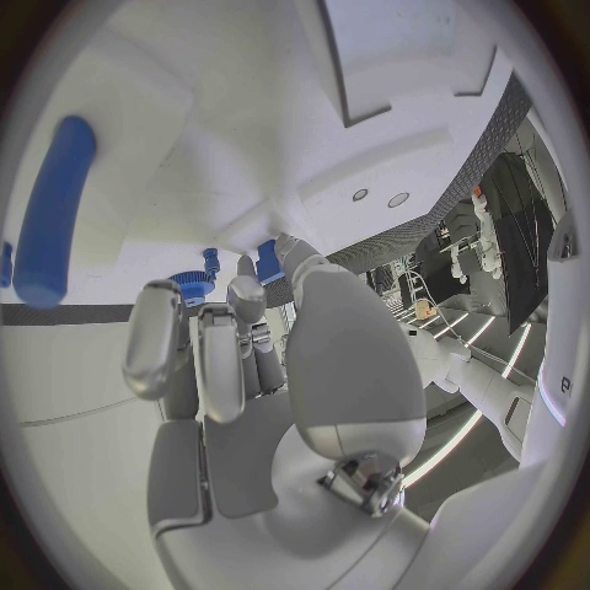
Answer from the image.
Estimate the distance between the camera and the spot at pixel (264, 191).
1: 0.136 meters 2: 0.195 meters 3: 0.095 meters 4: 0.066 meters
3
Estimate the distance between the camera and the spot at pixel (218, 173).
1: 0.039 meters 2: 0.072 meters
2
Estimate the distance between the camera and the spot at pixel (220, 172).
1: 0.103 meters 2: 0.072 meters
2
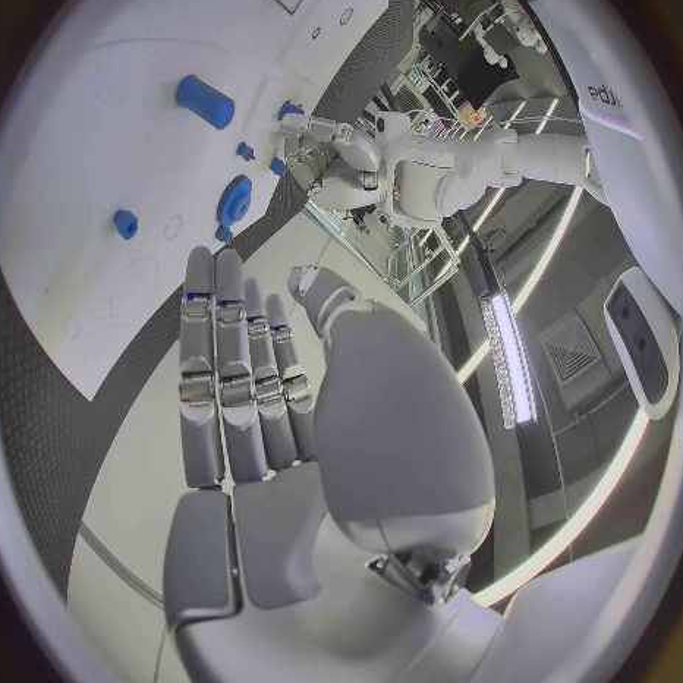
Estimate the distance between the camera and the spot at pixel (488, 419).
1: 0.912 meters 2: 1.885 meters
2
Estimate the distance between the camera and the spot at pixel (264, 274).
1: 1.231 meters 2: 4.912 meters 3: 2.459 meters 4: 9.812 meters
1
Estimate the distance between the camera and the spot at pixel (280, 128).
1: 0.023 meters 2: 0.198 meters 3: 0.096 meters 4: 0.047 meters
2
